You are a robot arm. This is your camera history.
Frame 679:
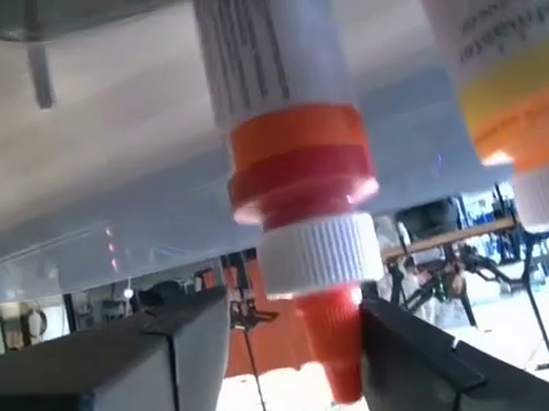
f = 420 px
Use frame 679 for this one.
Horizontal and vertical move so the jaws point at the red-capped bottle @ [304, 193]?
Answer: Right 1mm, then up 31mm.
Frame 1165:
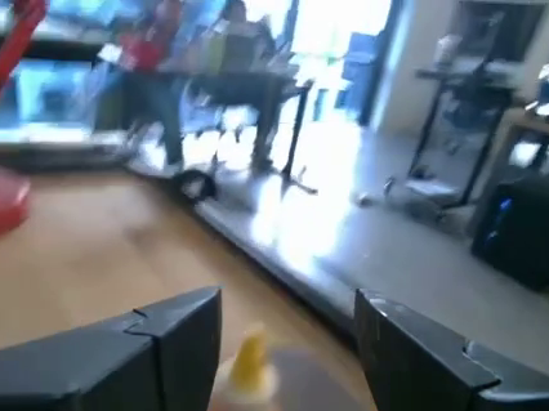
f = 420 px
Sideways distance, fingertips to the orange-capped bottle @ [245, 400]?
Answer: Left 14mm.
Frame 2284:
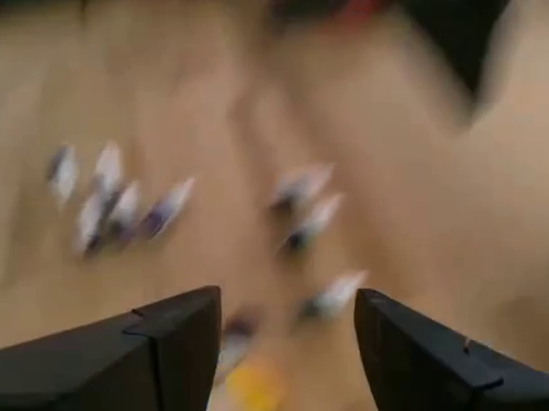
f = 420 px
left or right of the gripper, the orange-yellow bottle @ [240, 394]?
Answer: Left.
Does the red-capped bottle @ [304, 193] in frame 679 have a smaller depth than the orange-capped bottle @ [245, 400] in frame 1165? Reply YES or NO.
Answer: YES.
